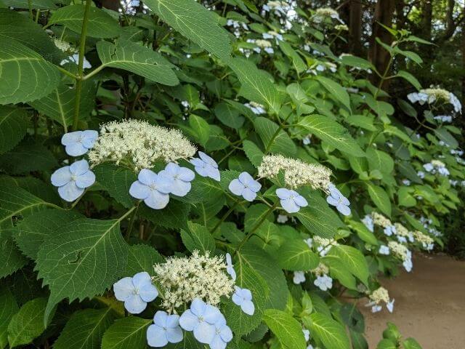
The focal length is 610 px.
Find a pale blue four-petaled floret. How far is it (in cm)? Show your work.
Pixel: (136, 291)
Edges: (116, 298), (155, 286)
Apparent size = √((155 - 116)² + (298 - 286)²) = 41 px
Actual size ≈ 3.4 cm
Distance = focal length × actual size / apparent size = 610 × 3.4 / 41 = 50.6 cm
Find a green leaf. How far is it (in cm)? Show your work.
Pixel: (81, 259)
Edges: (45, 312), (119, 230)
Apparent size = √((119 - 45)² + (312 - 230)²) = 110 px
Actual size ≈ 9.5 cm
Distance = focal length × actual size / apparent size = 610 × 9.5 / 110 = 52.7 cm
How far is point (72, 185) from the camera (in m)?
0.527
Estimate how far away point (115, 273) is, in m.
0.523
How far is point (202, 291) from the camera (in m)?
0.522
